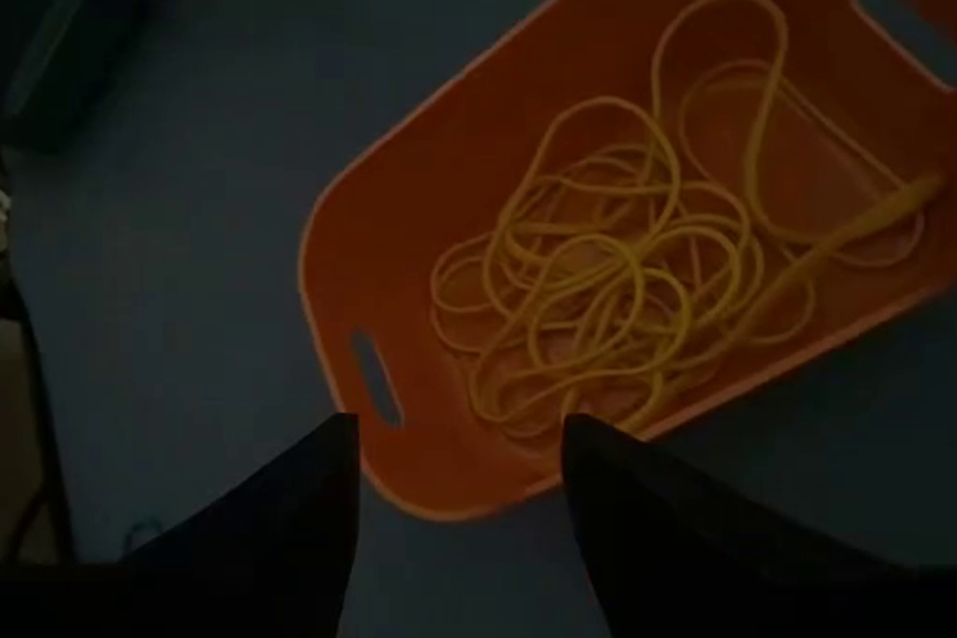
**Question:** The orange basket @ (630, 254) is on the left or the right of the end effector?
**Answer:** For the orange basket @ (630, 254), it's right.

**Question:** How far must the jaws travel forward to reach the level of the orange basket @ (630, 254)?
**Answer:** Approx. 0.064 m.

